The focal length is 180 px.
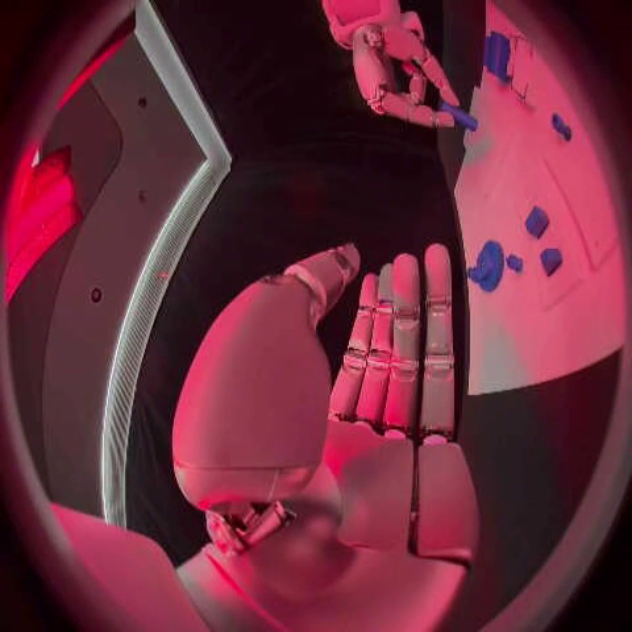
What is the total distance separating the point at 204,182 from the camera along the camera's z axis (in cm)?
140.5

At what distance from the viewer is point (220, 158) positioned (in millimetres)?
1493

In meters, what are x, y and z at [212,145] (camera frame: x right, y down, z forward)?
(-1.111, -1.447, 1.378)

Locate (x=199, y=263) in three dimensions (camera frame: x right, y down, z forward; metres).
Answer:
(-0.881, -0.308, 1.150)

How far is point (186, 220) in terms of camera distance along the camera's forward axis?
4.323ft

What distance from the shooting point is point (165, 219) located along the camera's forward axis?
45.48 inches

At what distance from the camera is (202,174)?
53.59 inches

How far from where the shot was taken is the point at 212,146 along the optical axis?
1.383 m

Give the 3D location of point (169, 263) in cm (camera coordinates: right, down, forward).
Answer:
(-129.9, -36.0, 122.7)

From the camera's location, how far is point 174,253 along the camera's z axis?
49.57 inches

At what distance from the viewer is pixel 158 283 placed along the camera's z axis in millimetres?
1161

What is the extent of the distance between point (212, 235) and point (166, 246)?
50.0 centimetres

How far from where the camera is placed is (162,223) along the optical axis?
1142 millimetres
